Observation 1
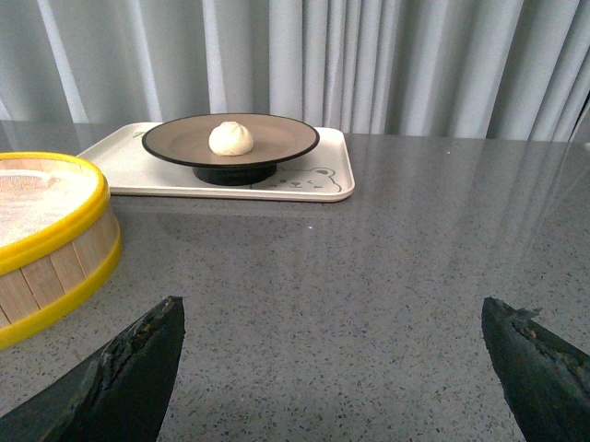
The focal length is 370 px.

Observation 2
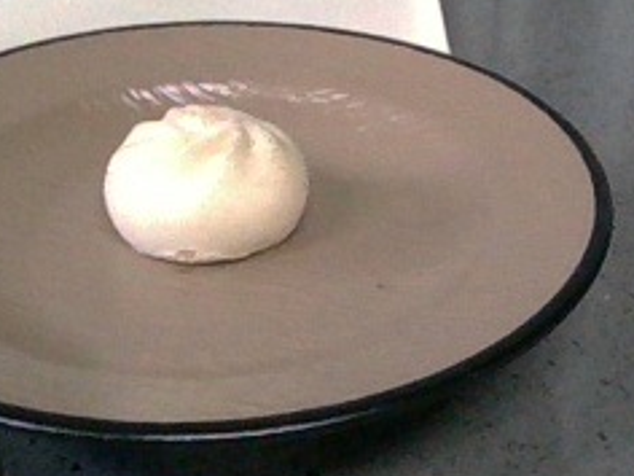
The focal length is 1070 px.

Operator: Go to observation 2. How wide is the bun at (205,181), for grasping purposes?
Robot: About 5.8 cm.
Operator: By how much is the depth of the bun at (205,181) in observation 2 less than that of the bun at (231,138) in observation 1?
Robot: 17.2 cm.
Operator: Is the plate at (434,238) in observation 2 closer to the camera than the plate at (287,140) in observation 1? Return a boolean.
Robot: True
